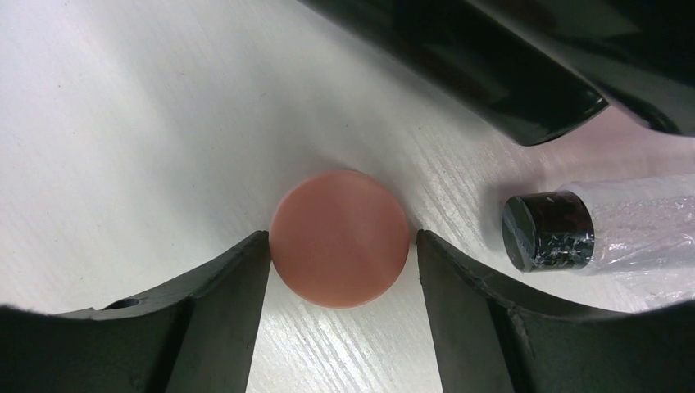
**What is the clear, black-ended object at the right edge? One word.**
Tube

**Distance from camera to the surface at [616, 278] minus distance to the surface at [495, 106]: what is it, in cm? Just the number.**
4.7

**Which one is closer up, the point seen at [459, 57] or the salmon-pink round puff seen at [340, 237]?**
point seen at [459, 57]

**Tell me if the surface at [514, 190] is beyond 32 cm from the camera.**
no

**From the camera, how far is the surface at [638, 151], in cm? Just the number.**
14.6

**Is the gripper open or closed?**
The gripper is partly open, with its fingers on either side of a round object.

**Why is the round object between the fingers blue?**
It isn't blue; it's salmon-pink.

